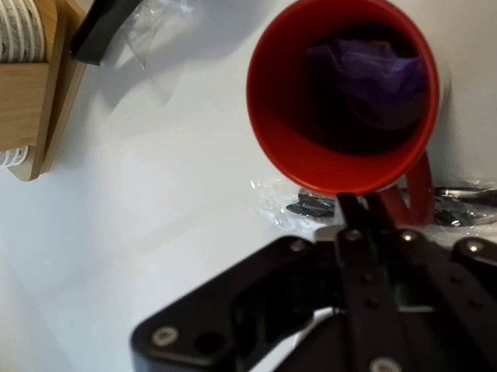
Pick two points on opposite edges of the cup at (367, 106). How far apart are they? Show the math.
Physical size ≈ 8.7 cm
Endpoints: (246, 92), (437, 114)
Size in the image = sqrt((437 - 246)^2 + (114 - 92)^2) = 192 px
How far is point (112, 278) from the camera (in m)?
0.482
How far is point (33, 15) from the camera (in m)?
0.355
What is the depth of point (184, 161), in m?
0.372
